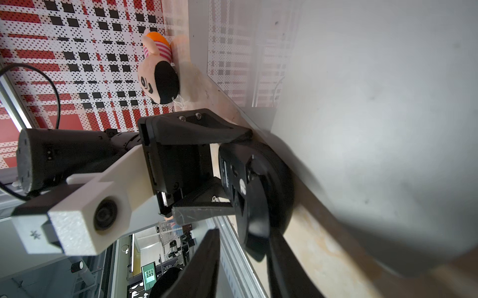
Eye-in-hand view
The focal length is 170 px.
width of the plush doll in scene ... 8cm
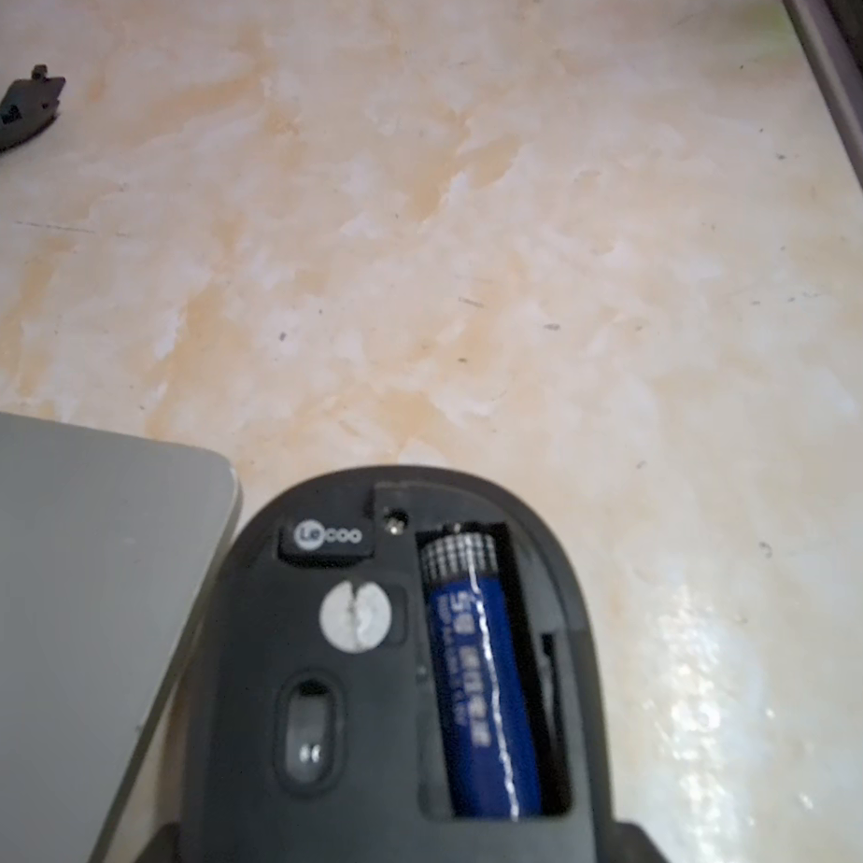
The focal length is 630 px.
width of the blue battery in scene ... 1cm
